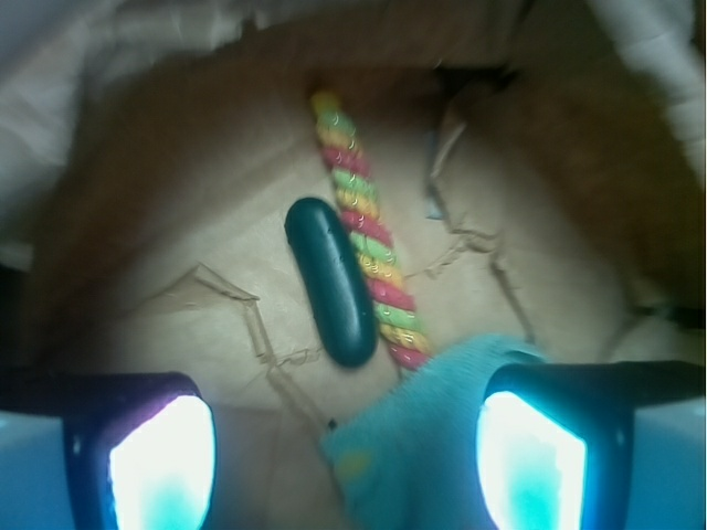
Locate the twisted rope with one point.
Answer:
(367,229)

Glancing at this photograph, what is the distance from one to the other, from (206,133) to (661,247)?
0.678ft

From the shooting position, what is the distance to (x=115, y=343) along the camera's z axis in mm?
148

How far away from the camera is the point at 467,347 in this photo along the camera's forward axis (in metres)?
0.15

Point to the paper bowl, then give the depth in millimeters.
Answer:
(166, 332), 152 millimeters

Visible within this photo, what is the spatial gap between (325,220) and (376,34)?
7.2cm

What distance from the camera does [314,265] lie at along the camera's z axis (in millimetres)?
155

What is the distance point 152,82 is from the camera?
0.318ft

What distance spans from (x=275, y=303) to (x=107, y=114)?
95 millimetres

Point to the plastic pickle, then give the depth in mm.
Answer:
(330,282), 153 mm

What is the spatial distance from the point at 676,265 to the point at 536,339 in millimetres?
69

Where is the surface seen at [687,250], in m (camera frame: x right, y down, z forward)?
(0.149, -0.009, 0.140)

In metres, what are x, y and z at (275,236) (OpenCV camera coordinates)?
(-0.027, -0.015, 0.165)

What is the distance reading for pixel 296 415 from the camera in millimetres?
152

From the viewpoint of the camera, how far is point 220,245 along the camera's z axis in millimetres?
161

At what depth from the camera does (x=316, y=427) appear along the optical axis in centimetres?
15.2

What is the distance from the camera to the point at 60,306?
5.62 inches

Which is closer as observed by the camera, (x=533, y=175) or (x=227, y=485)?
(x=227, y=485)
